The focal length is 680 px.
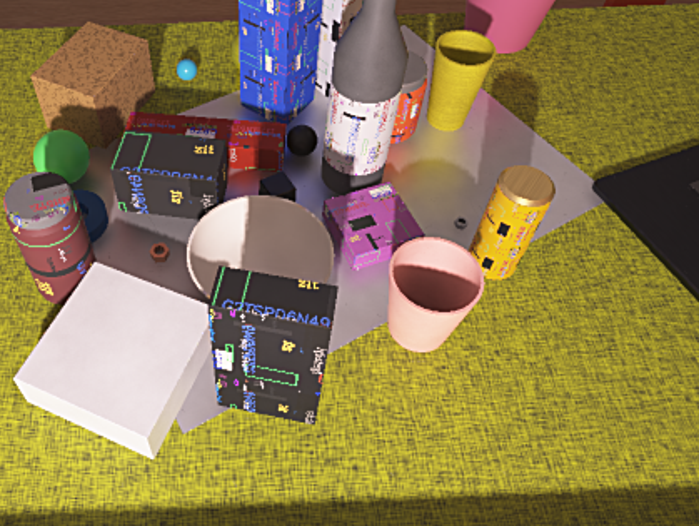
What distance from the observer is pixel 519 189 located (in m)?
0.68

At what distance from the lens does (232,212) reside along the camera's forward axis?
76.0 centimetres

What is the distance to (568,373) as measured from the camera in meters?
0.73

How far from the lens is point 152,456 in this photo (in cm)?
61.4

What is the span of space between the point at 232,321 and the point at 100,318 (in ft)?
0.62

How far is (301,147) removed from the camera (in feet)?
2.73

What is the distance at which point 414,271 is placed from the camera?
0.71m

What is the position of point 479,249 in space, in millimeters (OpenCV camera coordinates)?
(135, -16, 753)

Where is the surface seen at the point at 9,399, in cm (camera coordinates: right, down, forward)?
(-33.2, 13.6, 63.3)

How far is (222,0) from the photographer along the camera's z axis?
2099 mm

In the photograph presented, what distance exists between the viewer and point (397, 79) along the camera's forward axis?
0.70 meters
